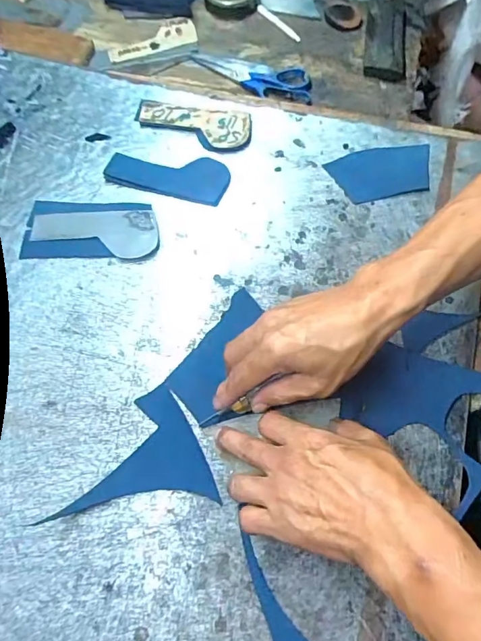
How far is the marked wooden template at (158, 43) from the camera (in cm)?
60.9
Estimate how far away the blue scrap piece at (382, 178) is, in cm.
48.4
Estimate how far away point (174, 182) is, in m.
0.48
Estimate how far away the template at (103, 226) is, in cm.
45.5
